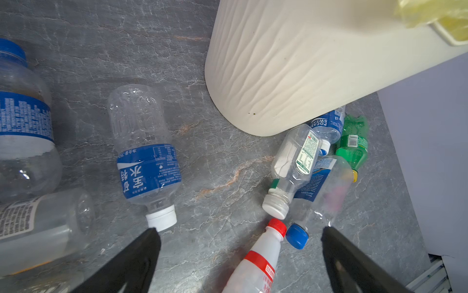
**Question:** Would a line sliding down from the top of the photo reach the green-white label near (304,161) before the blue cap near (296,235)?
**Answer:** Yes.

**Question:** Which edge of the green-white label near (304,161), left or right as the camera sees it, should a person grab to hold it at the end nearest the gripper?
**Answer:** Left.

